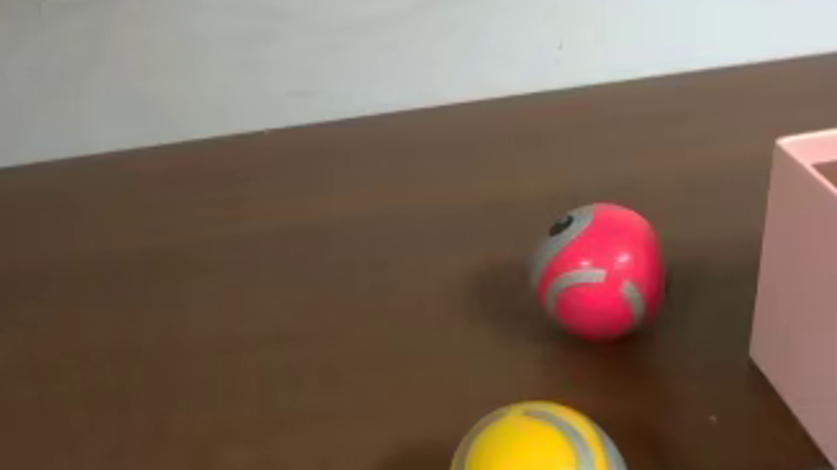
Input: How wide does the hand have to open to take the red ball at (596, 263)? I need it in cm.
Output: 5.5
